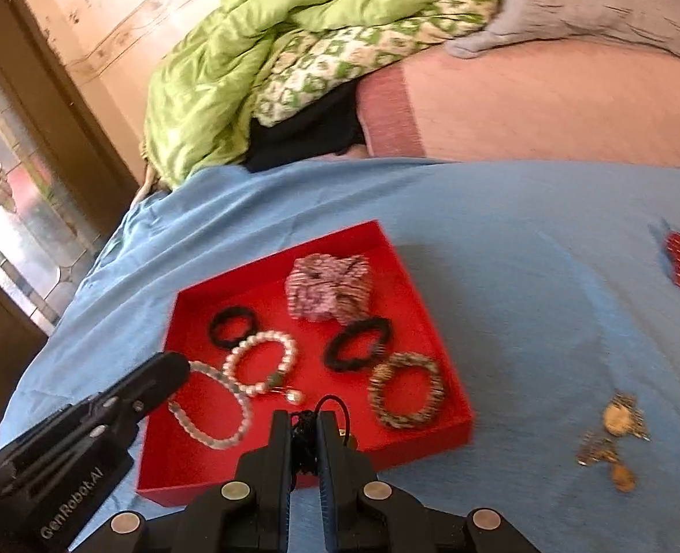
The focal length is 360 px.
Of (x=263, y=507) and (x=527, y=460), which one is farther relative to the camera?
(x=527, y=460)

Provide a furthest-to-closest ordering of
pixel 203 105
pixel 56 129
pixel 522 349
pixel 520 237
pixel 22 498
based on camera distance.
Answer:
pixel 56 129 > pixel 203 105 > pixel 520 237 > pixel 522 349 > pixel 22 498

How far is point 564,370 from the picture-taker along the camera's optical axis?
21.5 centimetres

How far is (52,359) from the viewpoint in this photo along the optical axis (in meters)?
0.405

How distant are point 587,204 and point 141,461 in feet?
1.704

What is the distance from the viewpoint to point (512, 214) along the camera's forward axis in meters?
0.367

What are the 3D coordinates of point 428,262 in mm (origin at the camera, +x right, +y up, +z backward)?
(88, 15, -348)

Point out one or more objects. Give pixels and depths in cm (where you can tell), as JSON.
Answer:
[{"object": "pearl bracelet", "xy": [262, 364]}, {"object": "black cord", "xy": [305, 430]}, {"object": "speckled bracelet", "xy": [406, 398]}, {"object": "red tray", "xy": [189, 468], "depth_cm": 23.2}, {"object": "clear bead bracelet", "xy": [213, 410]}]

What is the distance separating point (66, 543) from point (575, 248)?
1.358ft

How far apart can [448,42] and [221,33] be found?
0.398 meters

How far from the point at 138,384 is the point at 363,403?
6.24 inches

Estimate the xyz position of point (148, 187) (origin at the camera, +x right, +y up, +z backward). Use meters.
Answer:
(-0.460, 0.234, -0.765)

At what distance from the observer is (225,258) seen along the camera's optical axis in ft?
1.484

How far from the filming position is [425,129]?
526mm

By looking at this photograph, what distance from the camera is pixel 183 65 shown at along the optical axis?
0.595 m

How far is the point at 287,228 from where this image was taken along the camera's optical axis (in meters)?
0.471

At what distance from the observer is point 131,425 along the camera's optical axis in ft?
0.400

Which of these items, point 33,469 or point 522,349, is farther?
point 522,349
